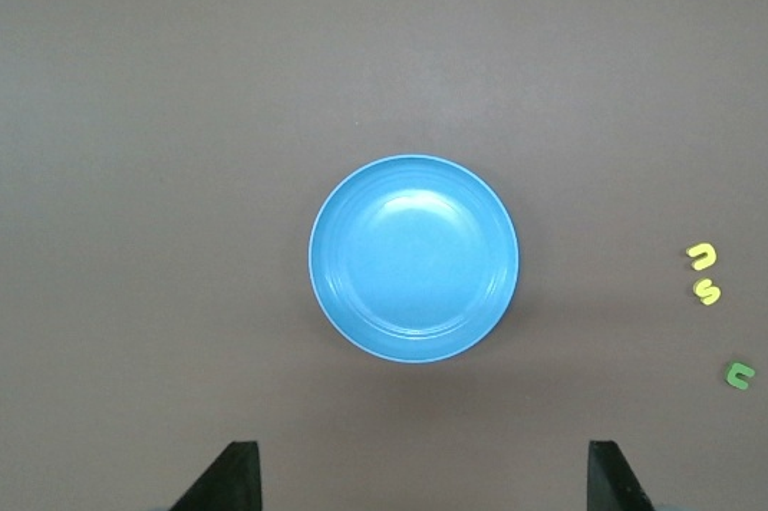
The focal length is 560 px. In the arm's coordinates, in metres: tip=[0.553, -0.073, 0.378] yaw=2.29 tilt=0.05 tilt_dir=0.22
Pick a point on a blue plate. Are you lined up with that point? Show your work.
Blue plate: pixel (414, 259)
Where the gripper would land: (459, 256)
Offset right in the image ≈ -0.044 m
Offset up in the image ≈ -0.002 m
Image right, in the arm's axes = (cos(yaw), sin(yaw)) = (cos(2.29), sin(2.29)) = (-0.659, 0.752)
Image up, in the arm's axes = (-sin(yaw), cos(yaw)) = (-0.752, -0.659)
Move = offset right × image right + offset up × image up = -0.044 × (-0.659, 0.752) + (-0.002) × (-0.752, -0.659) = (0.030, -0.032) m
Target = tip + move = (0.553, -0.073) + (0.030, -0.032) = (0.583, -0.105) m
Distance to move = √(0.030² + (-0.032)²) = 0.044 m
Lined up (within 0.02 m)? 0.044 ≥ 0.02, so no
